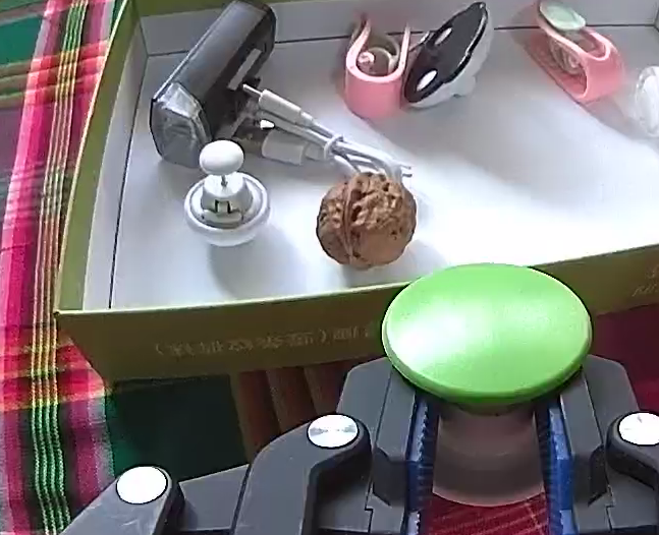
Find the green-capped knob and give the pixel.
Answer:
[487, 329]

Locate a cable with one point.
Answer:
[346, 151]

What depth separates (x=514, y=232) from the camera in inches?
7.57

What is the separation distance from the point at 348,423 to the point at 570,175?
5.95 inches

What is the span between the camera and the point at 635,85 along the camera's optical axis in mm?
230

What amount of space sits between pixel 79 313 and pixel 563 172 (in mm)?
160

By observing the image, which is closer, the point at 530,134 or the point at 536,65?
the point at 530,134

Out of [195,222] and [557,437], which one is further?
[195,222]

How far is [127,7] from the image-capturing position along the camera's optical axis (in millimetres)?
215

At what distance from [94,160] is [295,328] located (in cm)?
8.1

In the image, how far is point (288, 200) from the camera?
0.663 ft

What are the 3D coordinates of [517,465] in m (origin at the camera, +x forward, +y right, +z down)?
(0.097, 0.029, 0.034)

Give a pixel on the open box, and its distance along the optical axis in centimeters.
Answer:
(237, 339), 15.4 centimeters

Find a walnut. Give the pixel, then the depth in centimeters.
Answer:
(367, 219), 16.7 centimeters

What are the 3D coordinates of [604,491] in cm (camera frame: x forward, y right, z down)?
(7.3, 3.4, 3.1)

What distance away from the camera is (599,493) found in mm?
73

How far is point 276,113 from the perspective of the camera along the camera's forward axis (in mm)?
205

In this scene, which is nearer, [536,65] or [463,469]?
[463,469]

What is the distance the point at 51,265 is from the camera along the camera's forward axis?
19.3cm

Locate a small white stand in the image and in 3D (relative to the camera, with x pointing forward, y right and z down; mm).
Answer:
(225, 193), at (178, -30, -20)

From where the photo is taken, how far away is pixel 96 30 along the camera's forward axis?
26.0 cm

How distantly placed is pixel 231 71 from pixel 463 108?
0.087 metres
